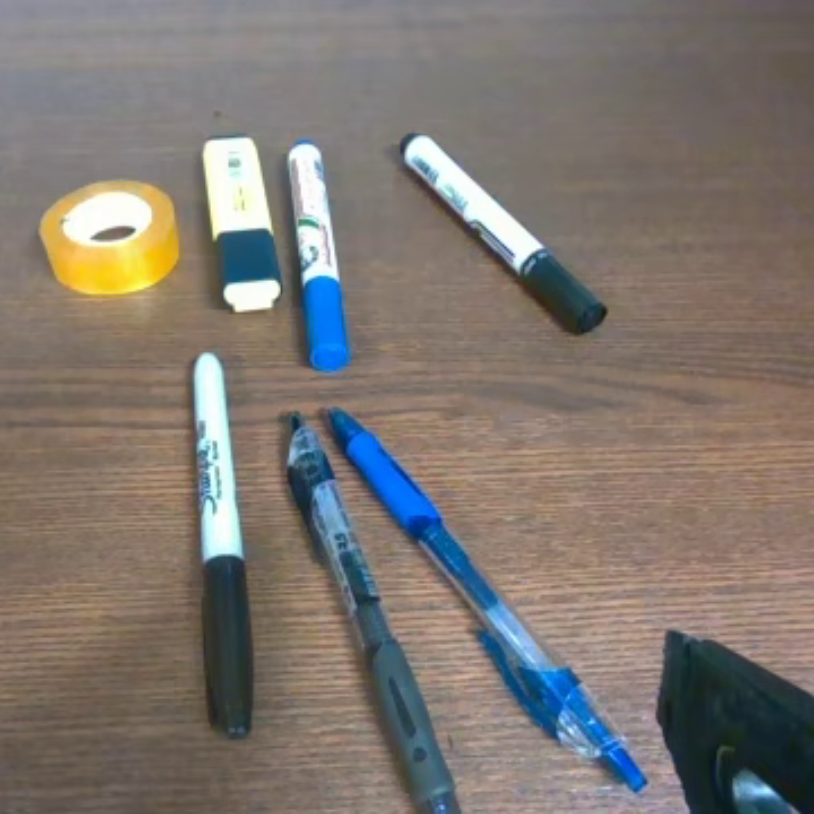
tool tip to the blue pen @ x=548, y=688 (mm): 128
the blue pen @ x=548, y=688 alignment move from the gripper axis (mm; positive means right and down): [63, 81]
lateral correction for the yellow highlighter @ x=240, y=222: left
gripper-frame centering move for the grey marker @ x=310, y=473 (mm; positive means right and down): [-1, 49]
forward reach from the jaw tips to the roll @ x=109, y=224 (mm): 240
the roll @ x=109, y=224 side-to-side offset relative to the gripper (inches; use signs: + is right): -3.4
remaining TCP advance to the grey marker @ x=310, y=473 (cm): 13.7
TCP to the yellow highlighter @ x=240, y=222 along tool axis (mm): 240
